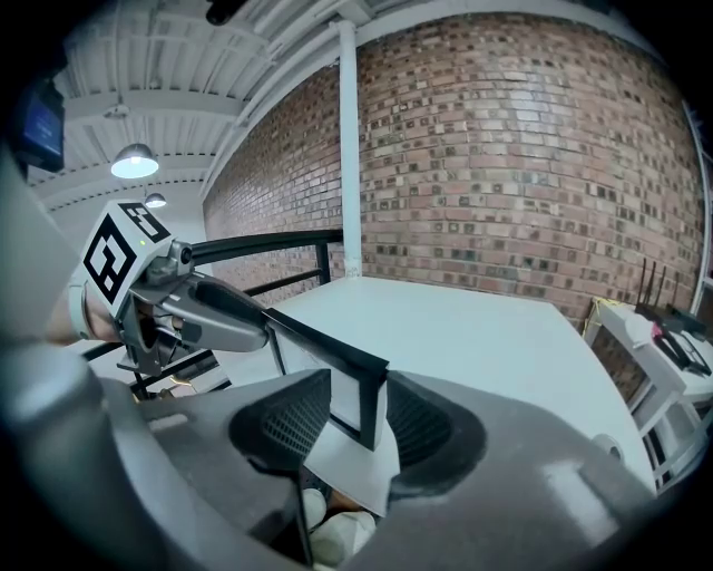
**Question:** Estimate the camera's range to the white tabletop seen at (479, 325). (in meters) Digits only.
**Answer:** 0.326

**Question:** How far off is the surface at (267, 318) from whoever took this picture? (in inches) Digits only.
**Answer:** 6.2

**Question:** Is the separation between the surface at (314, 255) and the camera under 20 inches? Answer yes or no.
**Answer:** no

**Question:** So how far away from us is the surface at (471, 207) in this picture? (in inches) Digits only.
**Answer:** 24.5

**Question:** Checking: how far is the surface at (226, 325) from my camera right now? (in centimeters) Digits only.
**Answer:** 12.7

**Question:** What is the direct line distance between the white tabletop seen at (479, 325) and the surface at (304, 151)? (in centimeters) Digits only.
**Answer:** 145.8

